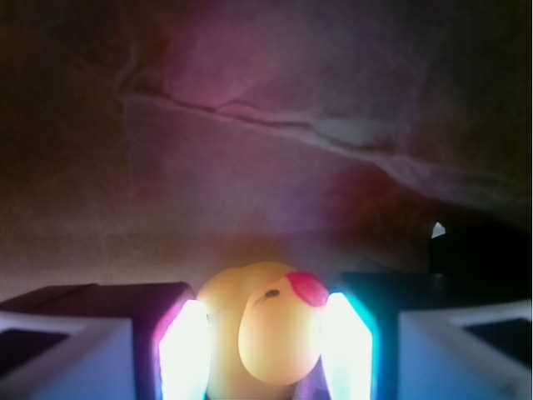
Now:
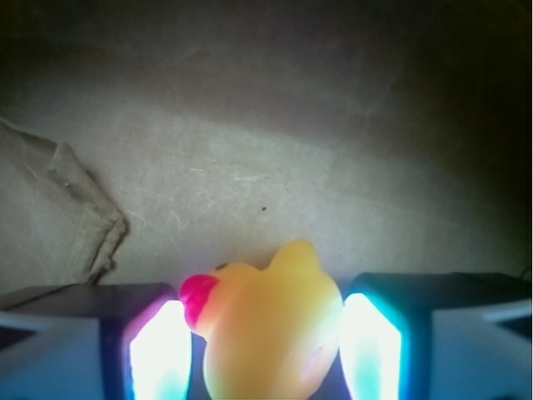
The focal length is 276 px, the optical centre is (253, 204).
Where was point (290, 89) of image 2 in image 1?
[37, 228]
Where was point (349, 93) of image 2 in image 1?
[96, 216]
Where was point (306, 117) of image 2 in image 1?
[64, 250]
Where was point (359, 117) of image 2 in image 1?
[116, 234]
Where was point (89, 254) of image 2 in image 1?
moved
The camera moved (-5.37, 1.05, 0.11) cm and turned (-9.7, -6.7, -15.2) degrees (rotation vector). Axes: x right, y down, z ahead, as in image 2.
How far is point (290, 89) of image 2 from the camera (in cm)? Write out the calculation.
Match in image 1: (37, 228)
Lens distortion: too large to triangulate
Depth ≈ 6.9 cm
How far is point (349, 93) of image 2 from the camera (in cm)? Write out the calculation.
Match in image 1: (96, 216)
Lens distortion: small
Corrected for the turn = (96, 216) rotated by (9.7, 6.7, 15.2) degrees = (142, 134)
Disparity in x = 142 - 349 = -207 px
Pixels from centre = 142 - 253 = -111 px
Depth = (focal length · move right - pixels from centre · move ahead) / disparity = (276 · (-5.37) - (-111) · 0.11) / (-207) = (-1482.12 - (-12.21)) / (-207) = -1469.91 / (-207) = 7.1 cm
